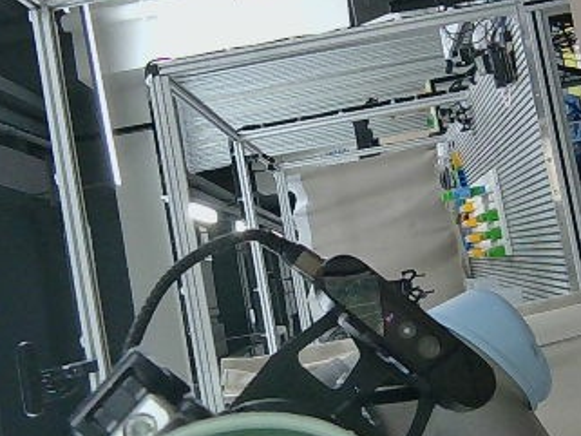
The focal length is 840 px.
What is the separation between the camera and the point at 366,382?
0.393m

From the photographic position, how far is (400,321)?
15.18 inches

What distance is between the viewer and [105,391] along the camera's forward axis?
0.300m

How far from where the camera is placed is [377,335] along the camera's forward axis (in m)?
0.386

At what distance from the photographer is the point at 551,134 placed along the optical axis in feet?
6.732

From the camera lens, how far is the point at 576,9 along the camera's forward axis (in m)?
1.373

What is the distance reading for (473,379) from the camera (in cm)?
38.4

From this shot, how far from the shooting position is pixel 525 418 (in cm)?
48.6

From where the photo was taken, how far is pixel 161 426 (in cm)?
29.9
